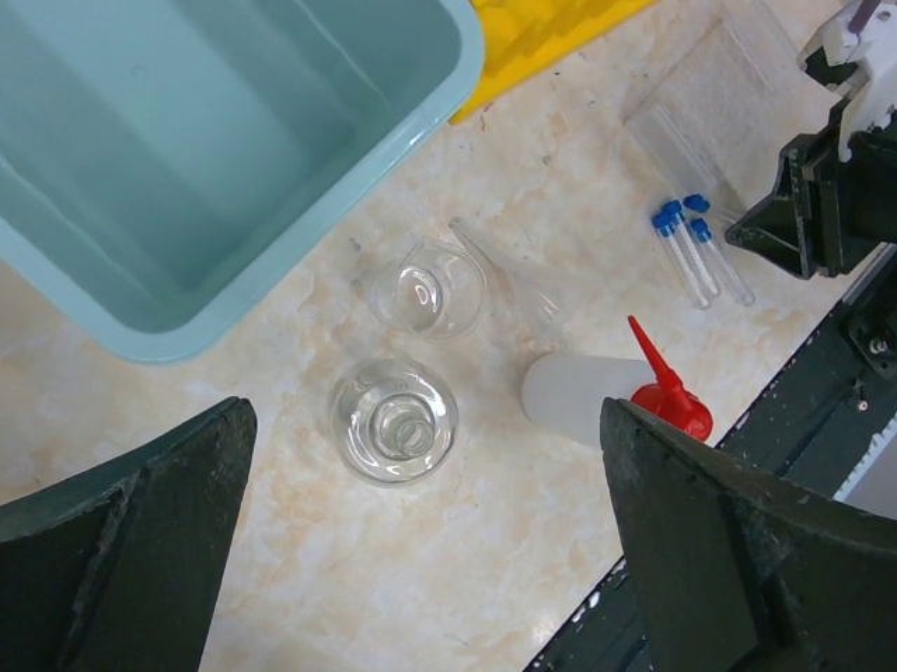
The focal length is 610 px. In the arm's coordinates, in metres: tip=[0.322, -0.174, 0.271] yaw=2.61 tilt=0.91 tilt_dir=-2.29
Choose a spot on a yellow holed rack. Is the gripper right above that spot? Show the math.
Yellow holed rack: pixel (536, 28)
Going straight down, the gripper lands at: (334, 372)
Gap right in the image ≈ 0.134 m
Gap up in the image ≈ 0.237 m
Image right, in the arm's axes = (cos(yaw), sin(yaw)) = (cos(2.61), sin(2.61)) = (-0.862, 0.507)
Image up, in the arm's axes = (-sin(yaw), cos(yaw)) = (-0.507, -0.862)
Move = gap right × image right + gap up × image up = 0.134 × (-0.862, 0.507) + 0.237 × (-0.507, -0.862) = (-0.236, -0.136) m
Target = tip + move = (0.322, -0.174) + (-0.236, -0.136) = (0.086, -0.310) m
Length of the move = √((-0.236)² + (-0.136)²) = 0.272 m
Lined up (within 0.02 m)? 0.272 ≥ 0.02, so no
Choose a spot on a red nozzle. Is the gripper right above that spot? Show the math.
Red nozzle: pixel (656, 392)
Going straight down, the gripper lands at: (334, 372)
Gap right in the image ≈ 0.157 m
Gap up in the image ≈ -0.007 m
Image right, in the arm's axes = (cos(yaw), sin(yaw)) = (cos(2.61), sin(2.61)) = (-0.862, 0.507)
Image up, in the arm's axes = (-sin(yaw), cos(yaw)) = (-0.507, -0.862)
Move = gap right × image right + gap up × image up = 0.157 × (-0.862, 0.507) + (-0.007) × (-0.507, -0.862) = (-0.132, 0.086) m
Target = tip + move = (0.322, -0.174) + (-0.132, 0.086) = (0.190, -0.088) m
Length of the move = √((-0.132)² + 0.086²) = 0.158 m
Lined up (within 0.02 m)? 0.158 ≥ 0.02, so no
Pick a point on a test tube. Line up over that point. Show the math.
Test tube: pixel (709, 245)
Going straight down, the gripper lands at: (334, 372)
Gap right in the image ≈ 0.296 m
Gap up in the image ≈ 0.099 m
Image right, in the arm's axes = (cos(yaw), sin(yaw)) = (cos(2.61), sin(2.61)) = (-0.862, 0.507)
Image up, in the arm's axes = (-sin(yaw), cos(yaw)) = (-0.507, -0.862)
Move = gap right × image right + gap up × image up = 0.296 × (-0.862, 0.507) + 0.099 × (-0.507, -0.862) = (-0.305, 0.065) m
Target = tip + move = (0.322, -0.174) + (-0.305, 0.065) = (0.017, -0.109) m
Length of the move = √((-0.305)² + 0.065²) = 0.312 m
Lined up to begin with (within 0.02 m)? 0.312 ≥ 0.02, so no
